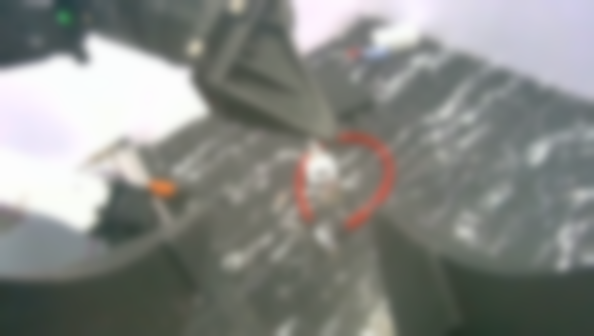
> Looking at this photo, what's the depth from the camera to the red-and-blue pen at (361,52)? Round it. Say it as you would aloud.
seventy-five centimetres
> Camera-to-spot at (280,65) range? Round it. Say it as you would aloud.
twenty centimetres
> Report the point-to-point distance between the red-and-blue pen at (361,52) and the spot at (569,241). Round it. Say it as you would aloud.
fifty-six centimetres
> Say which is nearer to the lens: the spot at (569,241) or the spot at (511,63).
the spot at (569,241)
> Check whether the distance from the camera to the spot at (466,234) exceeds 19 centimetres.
yes
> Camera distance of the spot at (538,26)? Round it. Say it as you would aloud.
fifty-seven centimetres
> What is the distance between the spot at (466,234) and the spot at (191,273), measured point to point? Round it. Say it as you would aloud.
forty-five centimetres
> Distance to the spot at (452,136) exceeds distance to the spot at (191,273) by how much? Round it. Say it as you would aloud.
forty-five centimetres
